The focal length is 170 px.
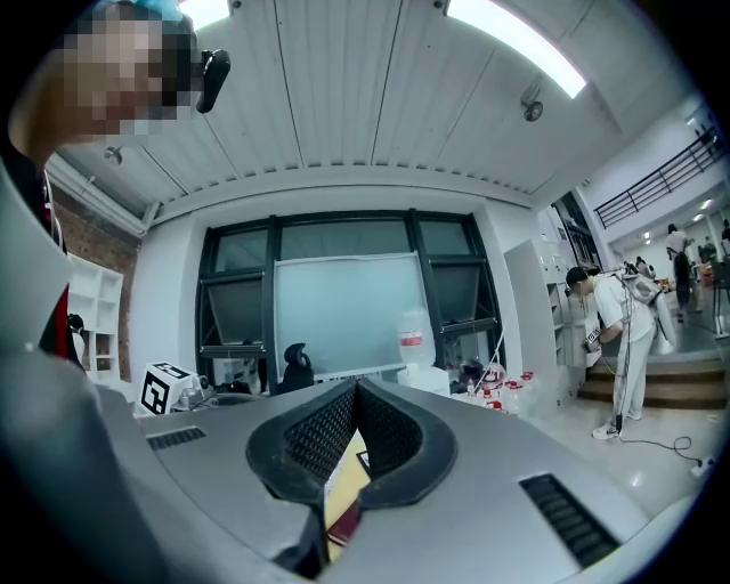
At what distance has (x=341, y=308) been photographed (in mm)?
1782

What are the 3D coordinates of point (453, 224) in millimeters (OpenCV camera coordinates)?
(1375, -1000, 2268)

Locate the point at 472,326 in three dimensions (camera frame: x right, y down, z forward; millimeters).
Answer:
(1314, 414, 1782)

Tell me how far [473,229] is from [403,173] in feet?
4.236

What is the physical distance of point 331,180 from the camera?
64.46 inches

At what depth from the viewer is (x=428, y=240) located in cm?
216.4

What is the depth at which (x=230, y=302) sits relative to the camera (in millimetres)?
1710

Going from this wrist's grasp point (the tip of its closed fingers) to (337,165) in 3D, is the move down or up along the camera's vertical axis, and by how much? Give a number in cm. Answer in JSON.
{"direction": "up", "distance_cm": 143.4}

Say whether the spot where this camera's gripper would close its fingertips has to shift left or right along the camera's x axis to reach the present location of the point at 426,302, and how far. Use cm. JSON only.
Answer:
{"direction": "right", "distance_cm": 73.2}

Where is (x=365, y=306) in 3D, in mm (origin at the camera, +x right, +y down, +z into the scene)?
(53, 157, 1809)

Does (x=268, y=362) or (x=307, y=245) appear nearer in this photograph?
(x=268, y=362)

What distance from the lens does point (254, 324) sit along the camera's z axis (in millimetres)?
1738

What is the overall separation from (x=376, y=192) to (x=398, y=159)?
456mm

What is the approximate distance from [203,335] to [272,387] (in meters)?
1.010

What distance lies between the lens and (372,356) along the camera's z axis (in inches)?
67.19

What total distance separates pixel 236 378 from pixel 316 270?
154.4 cm

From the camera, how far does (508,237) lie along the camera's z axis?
1.769 metres

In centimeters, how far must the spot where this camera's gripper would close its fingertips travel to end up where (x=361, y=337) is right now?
168.5

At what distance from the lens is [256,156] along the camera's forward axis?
131.2 cm

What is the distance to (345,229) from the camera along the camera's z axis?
81.65 inches

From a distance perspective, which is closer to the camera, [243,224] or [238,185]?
[238,185]

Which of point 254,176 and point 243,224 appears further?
point 243,224

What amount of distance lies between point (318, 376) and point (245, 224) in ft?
6.666

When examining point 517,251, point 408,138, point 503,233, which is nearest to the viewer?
point 408,138

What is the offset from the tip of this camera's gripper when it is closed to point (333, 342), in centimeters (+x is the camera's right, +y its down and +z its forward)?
(-26.8, 47.1, 159.5)

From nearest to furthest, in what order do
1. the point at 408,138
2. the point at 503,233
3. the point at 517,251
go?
the point at 408,138, the point at 517,251, the point at 503,233

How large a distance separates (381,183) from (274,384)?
2.389m
